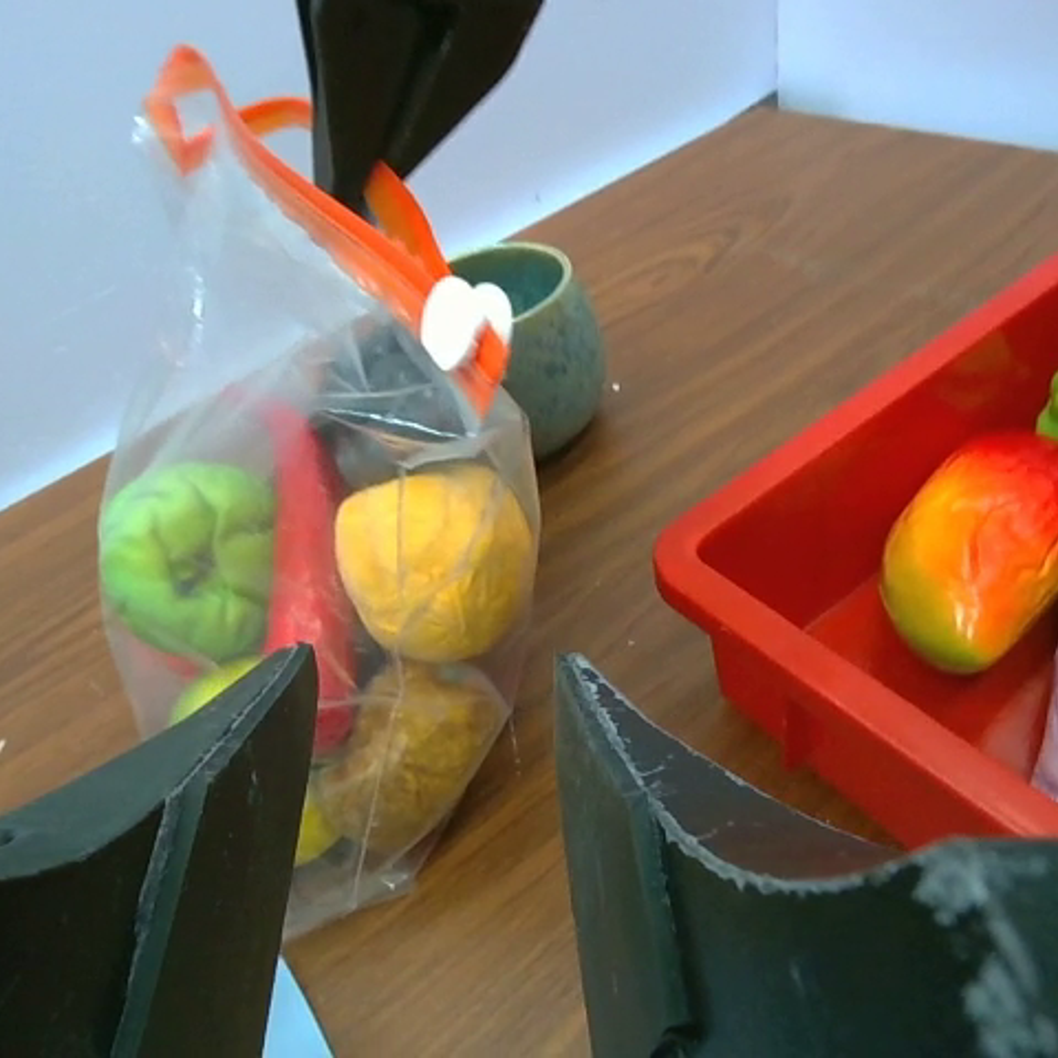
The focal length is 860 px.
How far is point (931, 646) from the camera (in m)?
0.28
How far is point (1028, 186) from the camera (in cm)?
53.3
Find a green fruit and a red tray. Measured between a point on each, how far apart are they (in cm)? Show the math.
Green fruit: at (186, 530), depth ≈ 26.7 cm
Red tray: at (768, 563), depth ≈ 29.5 cm
Offset in the image plane ≈ 19.1 cm
Depth offset = 29.5 - 26.7 = 2.8 cm
Straight-line distance = sqrt(offset in the image plane^2 + depth offset^2) = sqrt(19.1^2 + 2.8^2) = 19.3 cm
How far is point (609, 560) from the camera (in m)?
0.38
